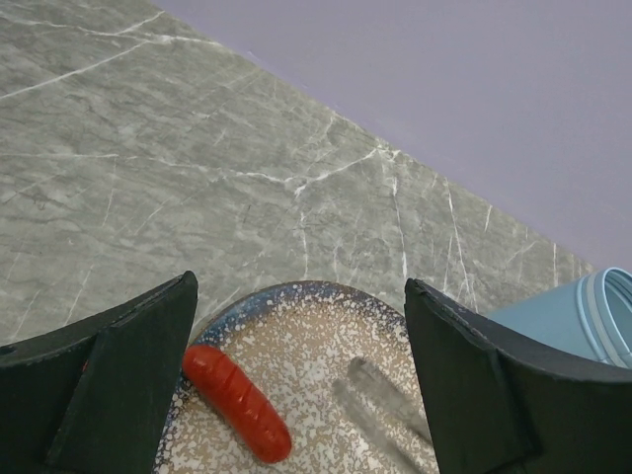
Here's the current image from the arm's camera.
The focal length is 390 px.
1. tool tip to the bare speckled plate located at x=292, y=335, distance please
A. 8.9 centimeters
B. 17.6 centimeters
B
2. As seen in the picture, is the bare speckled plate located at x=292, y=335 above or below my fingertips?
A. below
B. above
A
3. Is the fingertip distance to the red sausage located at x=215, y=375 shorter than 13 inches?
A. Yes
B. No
A
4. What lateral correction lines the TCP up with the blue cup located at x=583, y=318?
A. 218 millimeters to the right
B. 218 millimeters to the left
A
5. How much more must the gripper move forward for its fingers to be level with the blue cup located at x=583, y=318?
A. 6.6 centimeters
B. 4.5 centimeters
A
